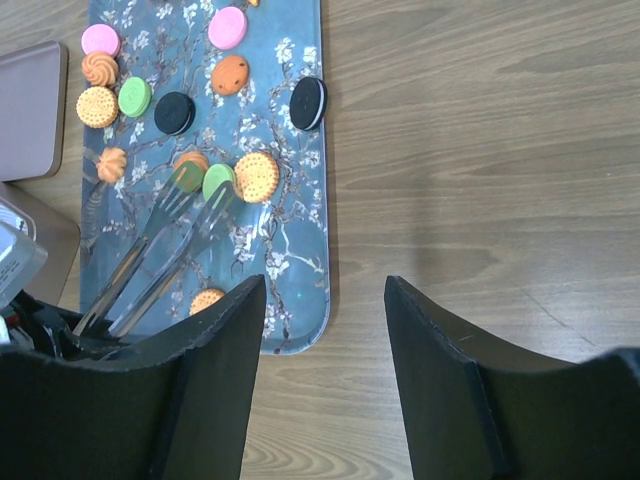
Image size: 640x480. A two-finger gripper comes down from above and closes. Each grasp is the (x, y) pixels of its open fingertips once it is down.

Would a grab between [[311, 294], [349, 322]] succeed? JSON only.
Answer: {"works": true}

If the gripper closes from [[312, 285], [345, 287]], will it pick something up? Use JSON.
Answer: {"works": true}

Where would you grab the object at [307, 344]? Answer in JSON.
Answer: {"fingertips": [[309, 315], [336, 338]]}

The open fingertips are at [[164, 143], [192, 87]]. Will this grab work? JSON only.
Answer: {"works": true}

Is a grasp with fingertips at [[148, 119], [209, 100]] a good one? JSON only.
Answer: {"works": true}

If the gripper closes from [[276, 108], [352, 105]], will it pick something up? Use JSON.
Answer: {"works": true}

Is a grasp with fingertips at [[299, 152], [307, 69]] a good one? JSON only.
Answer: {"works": true}

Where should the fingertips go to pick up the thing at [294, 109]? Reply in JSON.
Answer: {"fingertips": [[311, 171], [325, 77]]}

